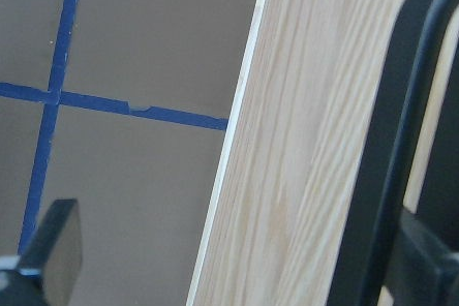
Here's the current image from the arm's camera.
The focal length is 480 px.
Find how much the handle @ <376, 160> is above or below the end effector axis, per the wrist camera. I need it in inches. Answer in JSON. Positive means up.
Answer:
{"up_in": 1.1}
What side-to-side motion aligns the claw with the handle @ <376, 160>? I need it in inches. Answer in JSON. Count right as positive.
Answer:
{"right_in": 1.5}
Estimate the distance between the camera and the handle @ <376, 160>. I need it in inches. Answer in JSON.
Answer:
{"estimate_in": 4.9}
